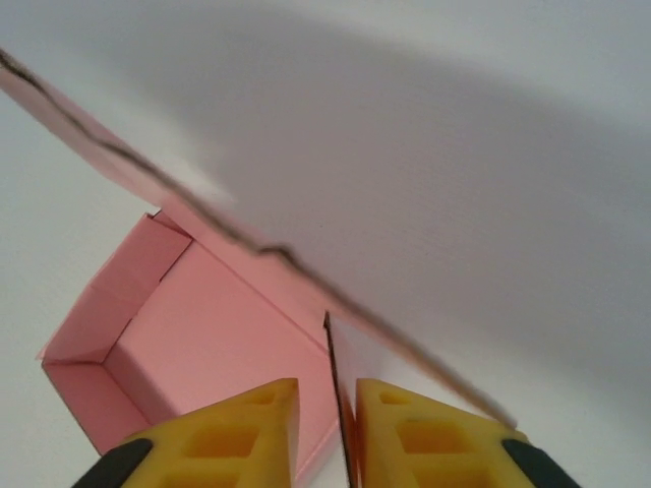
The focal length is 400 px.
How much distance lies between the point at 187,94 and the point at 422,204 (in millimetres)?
199

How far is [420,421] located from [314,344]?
0.148 metres

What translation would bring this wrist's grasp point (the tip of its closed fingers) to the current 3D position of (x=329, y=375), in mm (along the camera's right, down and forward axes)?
(0, 34, 115)

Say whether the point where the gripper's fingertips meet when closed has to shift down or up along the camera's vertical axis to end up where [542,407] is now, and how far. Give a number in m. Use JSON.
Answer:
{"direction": "down", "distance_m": 0.038}

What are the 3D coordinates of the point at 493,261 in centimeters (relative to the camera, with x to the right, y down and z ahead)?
(8.4, 0.9, 20.0)

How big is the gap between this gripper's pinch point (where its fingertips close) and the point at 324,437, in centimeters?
12.3

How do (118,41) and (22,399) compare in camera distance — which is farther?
(118,41)

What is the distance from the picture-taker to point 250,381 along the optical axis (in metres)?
0.220

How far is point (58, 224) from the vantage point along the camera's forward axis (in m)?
0.299

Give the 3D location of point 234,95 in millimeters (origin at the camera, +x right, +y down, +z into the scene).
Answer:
(-67, -107, 284)

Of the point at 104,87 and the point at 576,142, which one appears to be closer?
the point at 576,142

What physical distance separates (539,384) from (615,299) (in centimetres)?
5.3

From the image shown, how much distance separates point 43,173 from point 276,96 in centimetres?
20.7

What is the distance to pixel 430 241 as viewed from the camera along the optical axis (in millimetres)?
213

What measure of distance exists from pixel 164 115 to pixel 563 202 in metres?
0.273

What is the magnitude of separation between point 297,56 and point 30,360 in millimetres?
280

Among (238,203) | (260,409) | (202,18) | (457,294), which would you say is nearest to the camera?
(260,409)

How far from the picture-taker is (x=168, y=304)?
250 millimetres

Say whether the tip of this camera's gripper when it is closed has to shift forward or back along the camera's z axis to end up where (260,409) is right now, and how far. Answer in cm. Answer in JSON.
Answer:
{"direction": "back", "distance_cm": 1.9}

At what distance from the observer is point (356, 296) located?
0.216m

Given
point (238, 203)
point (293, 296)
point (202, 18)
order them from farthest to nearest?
point (202, 18)
point (238, 203)
point (293, 296)

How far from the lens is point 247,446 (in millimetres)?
70

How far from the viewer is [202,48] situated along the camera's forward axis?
308 mm

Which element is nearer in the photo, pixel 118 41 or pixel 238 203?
pixel 238 203

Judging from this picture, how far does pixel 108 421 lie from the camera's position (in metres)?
0.212

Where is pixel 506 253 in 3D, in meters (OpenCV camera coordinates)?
(0.090, 0.005, 0.200)

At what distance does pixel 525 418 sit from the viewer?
177 millimetres
